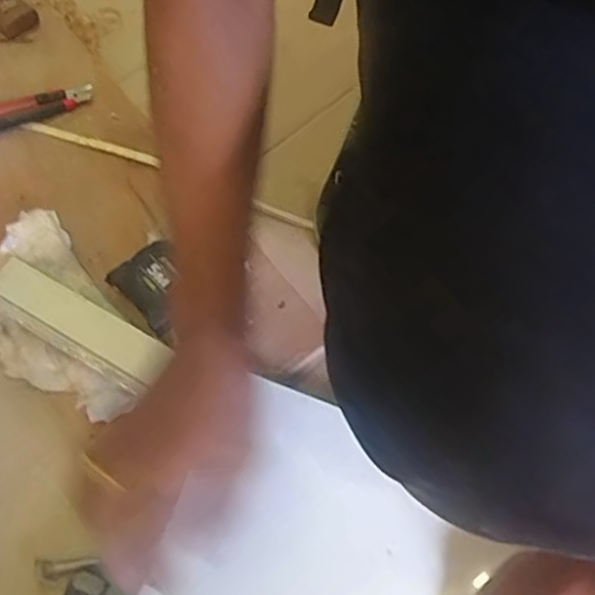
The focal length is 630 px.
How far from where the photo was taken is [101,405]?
512 mm

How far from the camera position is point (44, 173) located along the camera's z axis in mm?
613

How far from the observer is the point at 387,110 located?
1.085ft

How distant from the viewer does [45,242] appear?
55.0 centimetres

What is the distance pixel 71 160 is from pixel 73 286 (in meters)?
0.16

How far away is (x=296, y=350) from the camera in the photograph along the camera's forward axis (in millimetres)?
559

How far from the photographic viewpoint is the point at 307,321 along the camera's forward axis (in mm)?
571

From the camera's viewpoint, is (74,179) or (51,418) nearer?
(51,418)

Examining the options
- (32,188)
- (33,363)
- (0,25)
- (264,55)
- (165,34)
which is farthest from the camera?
(0,25)

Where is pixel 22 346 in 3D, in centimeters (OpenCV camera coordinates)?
(-23.6, 4.1, 53.0)

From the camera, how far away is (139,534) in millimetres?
423

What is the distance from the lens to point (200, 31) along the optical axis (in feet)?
1.09

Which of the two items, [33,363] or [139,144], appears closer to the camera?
[33,363]

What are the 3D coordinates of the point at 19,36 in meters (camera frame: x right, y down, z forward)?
(-0.333, -0.313, 0.692)

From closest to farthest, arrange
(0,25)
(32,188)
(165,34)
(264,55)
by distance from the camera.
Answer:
1. (165,34)
2. (264,55)
3. (32,188)
4. (0,25)

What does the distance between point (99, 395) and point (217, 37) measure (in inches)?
12.10

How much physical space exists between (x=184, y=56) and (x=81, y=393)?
0.30m

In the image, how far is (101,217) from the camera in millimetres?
596

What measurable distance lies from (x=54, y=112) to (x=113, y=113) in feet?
0.21

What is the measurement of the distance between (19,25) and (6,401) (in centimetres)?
44.3

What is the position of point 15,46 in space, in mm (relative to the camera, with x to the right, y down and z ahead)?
(-338, -300, 693)

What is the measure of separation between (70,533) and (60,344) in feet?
0.47

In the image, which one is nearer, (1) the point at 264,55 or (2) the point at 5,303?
(1) the point at 264,55
